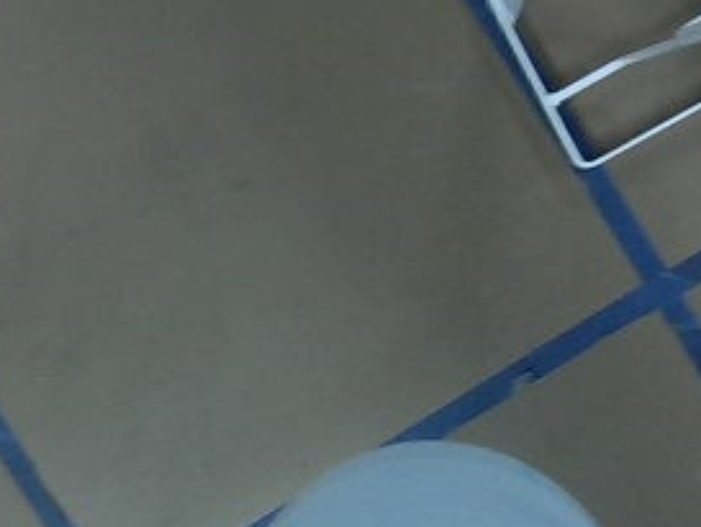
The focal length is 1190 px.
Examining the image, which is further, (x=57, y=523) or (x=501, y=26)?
(x=57, y=523)

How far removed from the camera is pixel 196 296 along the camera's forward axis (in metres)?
0.446

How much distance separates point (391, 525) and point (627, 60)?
308 millimetres

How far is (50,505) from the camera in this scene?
456mm

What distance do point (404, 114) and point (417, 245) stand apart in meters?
0.047

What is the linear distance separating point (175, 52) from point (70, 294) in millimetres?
98

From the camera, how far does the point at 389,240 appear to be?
17.24 inches

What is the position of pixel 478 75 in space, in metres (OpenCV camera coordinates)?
(0.046, -0.067, 0.431)

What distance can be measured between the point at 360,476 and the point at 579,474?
0.278 m

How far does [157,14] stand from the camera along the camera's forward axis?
44.1 centimetres

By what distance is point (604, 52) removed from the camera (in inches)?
16.74

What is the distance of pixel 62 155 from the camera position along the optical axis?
447mm

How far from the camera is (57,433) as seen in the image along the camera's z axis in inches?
17.86

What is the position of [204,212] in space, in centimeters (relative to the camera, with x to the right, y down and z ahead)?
(-5.4, -1.9, 44.4)

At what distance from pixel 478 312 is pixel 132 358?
0.131 m

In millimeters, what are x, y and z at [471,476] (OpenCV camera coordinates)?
(18, 31, 172)

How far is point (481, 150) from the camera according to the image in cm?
43.3

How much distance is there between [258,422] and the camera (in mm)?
446

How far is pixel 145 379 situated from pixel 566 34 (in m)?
0.199
